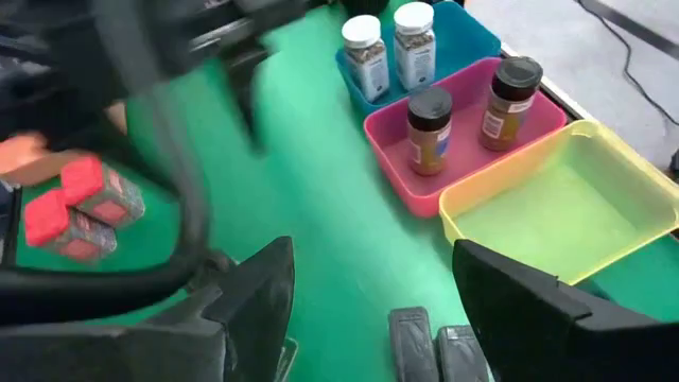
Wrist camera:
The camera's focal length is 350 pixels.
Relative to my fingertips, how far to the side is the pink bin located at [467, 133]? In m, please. 0.147 m to the right
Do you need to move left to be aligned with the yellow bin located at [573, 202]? no
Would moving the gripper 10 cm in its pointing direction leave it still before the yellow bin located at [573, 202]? yes
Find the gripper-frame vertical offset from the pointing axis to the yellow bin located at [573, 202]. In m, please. 0.084 m down
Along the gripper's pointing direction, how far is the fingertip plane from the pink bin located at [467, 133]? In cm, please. 34.6 cm
